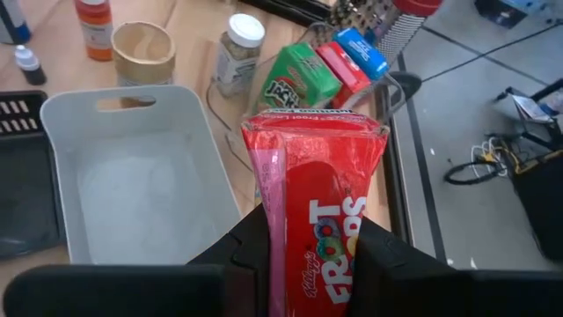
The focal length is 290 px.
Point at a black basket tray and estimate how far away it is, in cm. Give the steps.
Pixel: (32, 228)
Endpoints: (32, 91), (32, 251)
Apparent size = 251 - 91 = 160 px
Real size ≈ 14.9 cm
Distance = focal length × real size / apparent size = 290 × 14.9 / 160 = 27.0 cm
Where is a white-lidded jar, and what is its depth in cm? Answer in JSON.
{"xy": [241, 40], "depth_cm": 34.1}
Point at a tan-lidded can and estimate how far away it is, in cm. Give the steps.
Pixel: (143, 45)
Endpoints: (142, 22), (145, 83)
Apparent size = √((145 - 142)² + (83 - 22)²) = 61 px
Real size ≈ 6.2 cm
Distance = focal length × real size / apparent size = 290 × 6.2 / 61 = 29.5 cm
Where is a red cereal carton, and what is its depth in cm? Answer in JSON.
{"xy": [315, 148], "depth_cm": 7.7}
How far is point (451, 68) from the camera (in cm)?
249.7
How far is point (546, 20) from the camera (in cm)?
371.3
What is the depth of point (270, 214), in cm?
7.6
